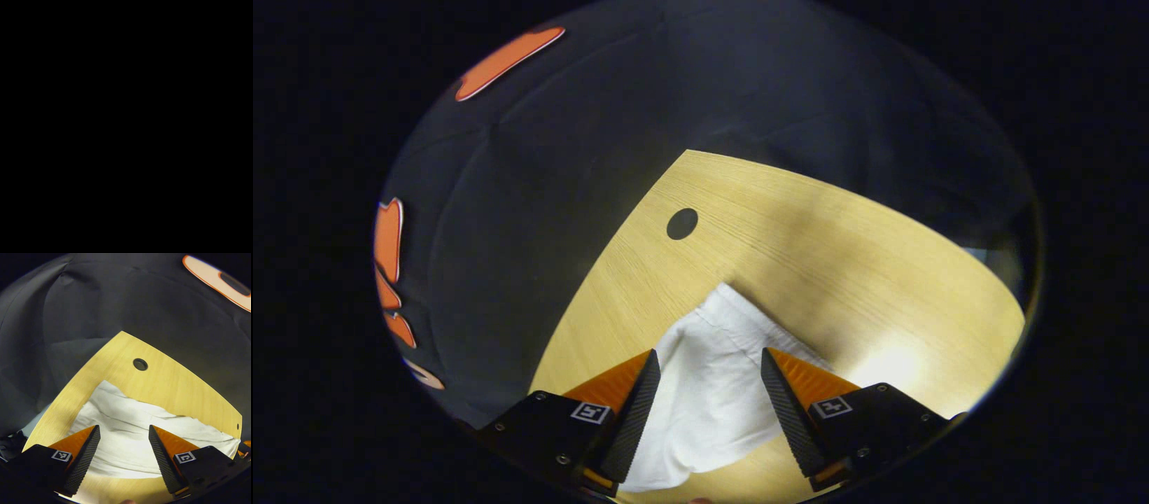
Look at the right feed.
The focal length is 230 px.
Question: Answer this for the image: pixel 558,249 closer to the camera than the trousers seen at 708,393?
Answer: No

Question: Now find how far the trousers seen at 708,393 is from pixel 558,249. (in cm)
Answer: ~31.8cm

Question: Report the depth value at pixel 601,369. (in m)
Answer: ~0.276m

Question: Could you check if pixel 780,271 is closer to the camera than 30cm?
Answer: Yes

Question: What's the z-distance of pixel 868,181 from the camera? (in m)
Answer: ~0.451m

